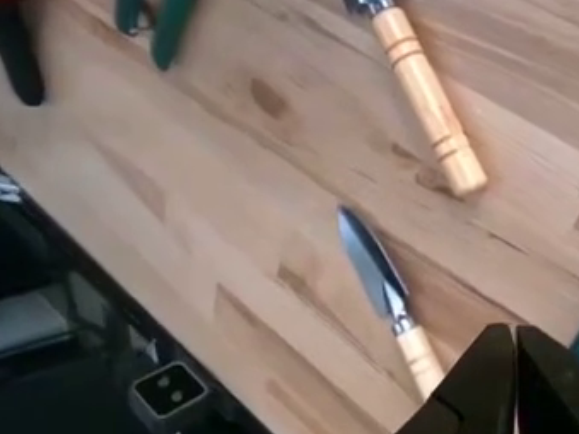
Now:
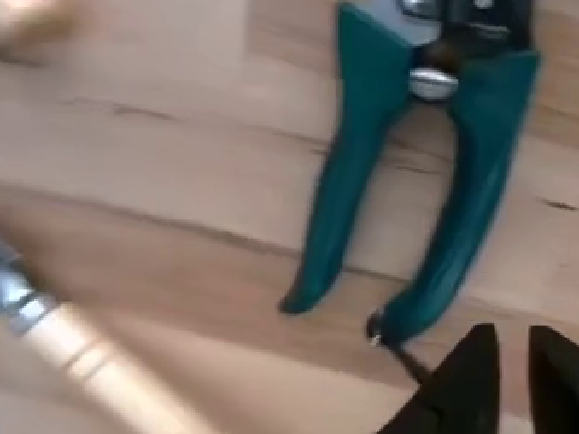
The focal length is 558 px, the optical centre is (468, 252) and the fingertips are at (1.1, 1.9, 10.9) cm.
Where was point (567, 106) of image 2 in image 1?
out of view
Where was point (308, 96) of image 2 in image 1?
out of view
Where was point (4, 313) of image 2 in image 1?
[390, 320]
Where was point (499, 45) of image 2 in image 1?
out of view
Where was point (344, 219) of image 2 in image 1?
out of view
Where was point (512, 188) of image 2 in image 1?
out of view
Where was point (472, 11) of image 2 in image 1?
out of view
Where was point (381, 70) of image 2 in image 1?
out of view
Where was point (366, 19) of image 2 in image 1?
out of view
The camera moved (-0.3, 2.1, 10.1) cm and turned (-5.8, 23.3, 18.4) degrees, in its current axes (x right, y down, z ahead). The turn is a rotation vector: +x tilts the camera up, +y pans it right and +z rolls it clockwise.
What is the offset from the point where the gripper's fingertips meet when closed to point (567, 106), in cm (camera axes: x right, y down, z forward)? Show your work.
Same point in image 1: out of view, so can't triangulate
Depth: about 15.7 cm
Right of the camera = (x - centre x) * depth / focal length = (567 - 468) * 15.7 / 558 = 2.8 cm
Down from the camera = (y - centre y) * depth / focal length = (106 - 252) * 15.7 / 558 = -4.1 cm
Offset = (right, down, depth) - fingertips = (2.8, -4.1, 15.7) - (1.1, 1.9, 10.9) = (1.7, -6.0, 4.8) cm
If I closed now, would that point be between the fingertips? no
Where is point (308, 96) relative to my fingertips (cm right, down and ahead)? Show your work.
Same point in image 1: out of view, so can't triangulate
Depth: about 15.9 cm
Right of the camera = (x - centre x) * depth / focal length = (308 - 468) * 15.9 / 558 = -4.6 cm
Down from the camera = (y - centre y) * depth / focal length = (96 - 252) * 15.9 / 558 = -4.4 cm
Offset = (right, down, depth) - fingertips = (-4.6, -4.4, 15.9) - (1.1, 1.9, 10.9) = (-5.7, -6.3, 5.0) cm
If I closed now, would that point be between the fingertips? no
